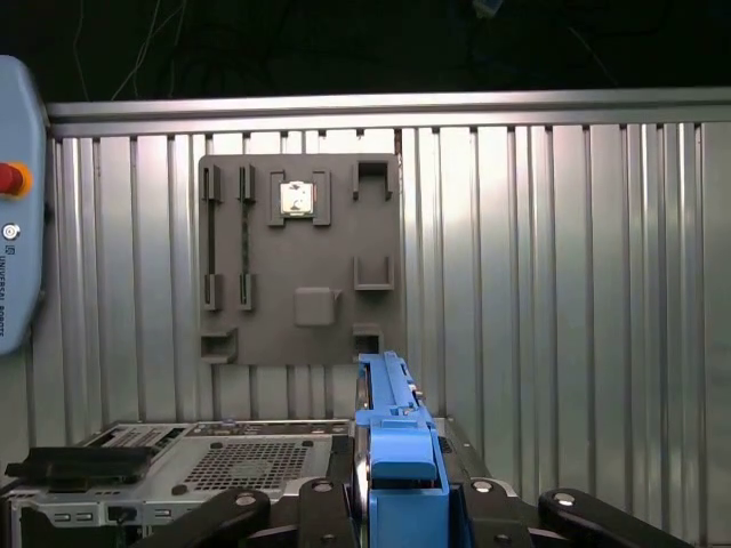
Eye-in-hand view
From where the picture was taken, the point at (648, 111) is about 475 millimetres away.
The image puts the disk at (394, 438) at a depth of 120 millimetres.
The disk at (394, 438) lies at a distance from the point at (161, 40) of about 1524 millimetres.
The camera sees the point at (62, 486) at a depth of 317 millimetres.
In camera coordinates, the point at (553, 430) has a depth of 479 millimetres.
